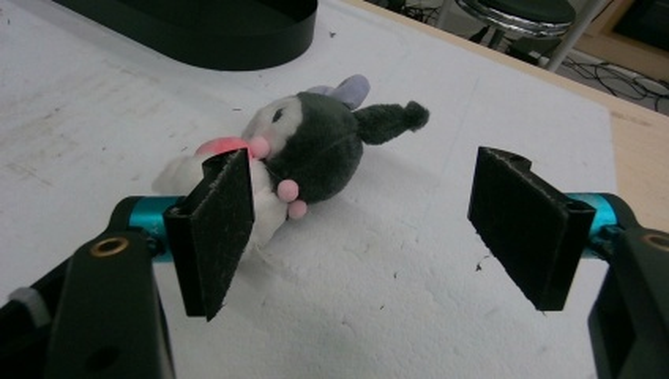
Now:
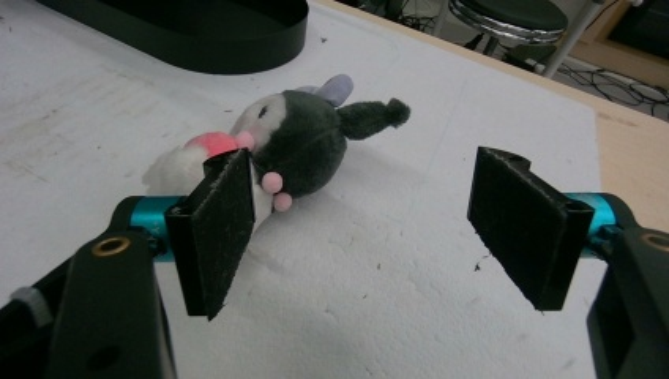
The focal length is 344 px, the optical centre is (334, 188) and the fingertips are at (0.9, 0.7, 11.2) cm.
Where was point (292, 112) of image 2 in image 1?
[309, 117]
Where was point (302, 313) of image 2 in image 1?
[318, 325]
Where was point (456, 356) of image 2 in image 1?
[476, 369]
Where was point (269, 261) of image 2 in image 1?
[283, 270]
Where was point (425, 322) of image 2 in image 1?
[443, 334]
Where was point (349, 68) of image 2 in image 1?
[359, 65]
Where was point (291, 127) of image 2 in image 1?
[307, 132]
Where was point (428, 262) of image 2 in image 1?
[445, 271]
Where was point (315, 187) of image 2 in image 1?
[330, 194]
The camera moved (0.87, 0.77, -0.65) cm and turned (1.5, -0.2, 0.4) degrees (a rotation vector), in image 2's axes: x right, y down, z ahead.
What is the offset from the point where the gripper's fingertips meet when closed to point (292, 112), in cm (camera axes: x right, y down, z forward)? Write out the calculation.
Same point in image 1: (309, 117)
Lens distortion: small
Corrected for the turn = (309, 117) rotated by (-1.5, 0.2, -0.4) degrees = (310, 127)
Parallax in x = 310 - 292 = 18 px
Pixels from centre = 310 - 334 = -24 px
Depth = (focal length · move right - pixels from centre · move ahead) / parallax = (344 · 0.87 - (-24) · (-0.65)) / 18 = (299.28 - 15.6) / 18 = 283.68 / 18 = 15.8 cm
Right of the camera = (x - centre x) · depth / focal length = (292 - 334) · 15.8 / 344 = -1.9 cm
Down from the camera = (y - centre y) · depth / focal length = (112 - 188) · 15.8 / 344 = -3.5 cm
Offset = (right, down, depth) - fingertips = (-1.9, -3.5, 15.8) - (0.9, 0.7, 11.2) = (-2.8, -4.2, 4.6) cm
Between the fingers? no
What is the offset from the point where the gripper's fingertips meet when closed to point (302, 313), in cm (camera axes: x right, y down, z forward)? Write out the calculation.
Same point in image 1: (318, 325)
Lens distortion: small
Corrected for the turn = (318, 325) rotated by (-1.5, 0.2, -0.4) degrees = (320, 336)
Parallax in y = 336 - 313 = 23 px
Pixels from centre = 336 - 188 = 148 px
Depth = (focal length · move down - pixels from centre · move ahead) / parallax = (344 · 0.77 - 148 · (-0.65)) / 23 = (264.88 - (-96.2)) / 23 = 361.08 / 23 = 15.7 cm
Right of the camera = (x - centre x) · depth / focal length = (302 - 334) · 15.7 / 344 = -1.5 cm
Down from the camera = (y - centre y) · depth / focal length = (313 - 188) · 15.7 / 344 = 5.7 cm
Offset = (right, down, depth) - fingertips = (-1.5, 5.7, 15.7) - (0.9, 0.7, 11.2) = (-2.4, 5.0, 4.5) cm
Between the fingers? no
